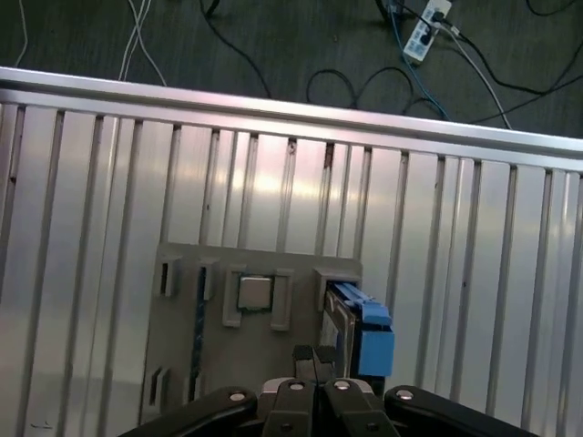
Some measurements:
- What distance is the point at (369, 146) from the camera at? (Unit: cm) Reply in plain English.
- Approximately 38.3 centimetres.
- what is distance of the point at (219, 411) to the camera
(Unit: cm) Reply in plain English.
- 9.9 centimetres, roughly.
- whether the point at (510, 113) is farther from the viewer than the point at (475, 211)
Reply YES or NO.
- YES.
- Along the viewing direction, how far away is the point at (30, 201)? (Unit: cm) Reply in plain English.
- About 36.5 centimetres from the camera.
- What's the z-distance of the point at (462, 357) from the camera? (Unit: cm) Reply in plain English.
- I'd estimate 37.7 centimetres.
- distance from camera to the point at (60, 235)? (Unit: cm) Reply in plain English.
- 36.5 centimetres or so.
